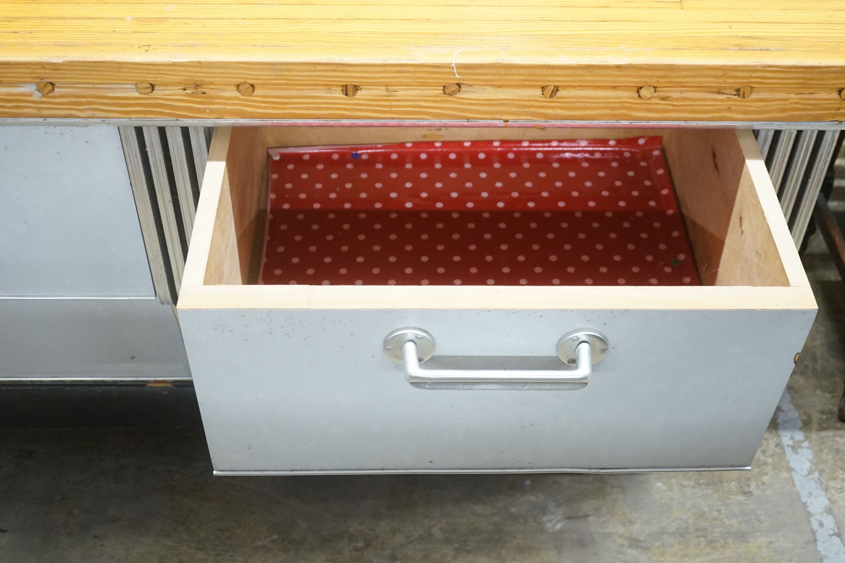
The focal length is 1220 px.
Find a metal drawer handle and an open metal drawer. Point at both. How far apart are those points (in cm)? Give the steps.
Metal drawer handle: at (497, 379), depth ≈ 112.8 cm
Open metal drawer: at (599, 420), depth ≈ 120.7 cm
Difference in the image plane ≈ 11.6 cm
Depth difference = 120.7 - 112.8 = 7.9 cm
Straight-line distance = √(difference in the image plane² + depth difference²) = √(11.6² + 7.9²) = 14.0 cm
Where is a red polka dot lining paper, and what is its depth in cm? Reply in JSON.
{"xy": [475, 214], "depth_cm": 151.5}
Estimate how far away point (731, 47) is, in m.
1.215
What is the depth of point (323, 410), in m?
1.199
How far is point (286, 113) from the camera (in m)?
1.231
